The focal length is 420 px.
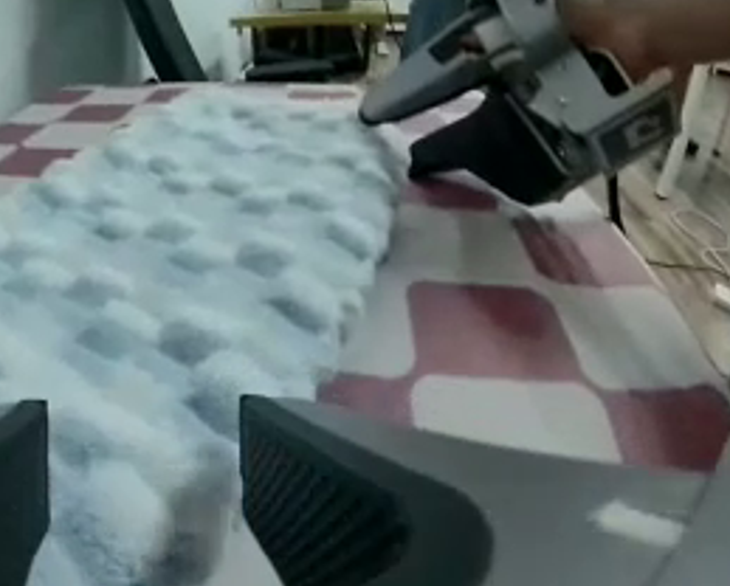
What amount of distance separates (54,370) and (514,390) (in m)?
0.190

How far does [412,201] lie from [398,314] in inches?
4.54

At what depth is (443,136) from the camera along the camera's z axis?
1.015 ft

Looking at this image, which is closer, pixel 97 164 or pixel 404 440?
pixel 404 440

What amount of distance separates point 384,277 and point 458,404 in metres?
0.082

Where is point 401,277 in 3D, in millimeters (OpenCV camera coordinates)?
(20, -8, 253)

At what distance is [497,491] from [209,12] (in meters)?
1.964

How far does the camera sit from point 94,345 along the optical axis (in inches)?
5.33

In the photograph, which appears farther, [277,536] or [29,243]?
[29,243]

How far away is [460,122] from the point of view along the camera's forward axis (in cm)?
30.1

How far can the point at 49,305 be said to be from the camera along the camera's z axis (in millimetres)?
139

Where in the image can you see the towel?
(181, 266)

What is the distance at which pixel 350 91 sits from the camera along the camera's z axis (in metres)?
0.513

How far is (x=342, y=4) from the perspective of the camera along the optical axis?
135.3 cm

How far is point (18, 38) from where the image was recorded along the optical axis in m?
0.388

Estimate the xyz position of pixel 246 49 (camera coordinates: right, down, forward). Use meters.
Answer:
(-0.577, -1.389, 2.144)

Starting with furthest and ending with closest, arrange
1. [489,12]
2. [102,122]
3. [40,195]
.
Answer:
1. [102,122]
2. [489,12]
3. [40,195]

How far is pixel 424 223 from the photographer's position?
0.298 metres
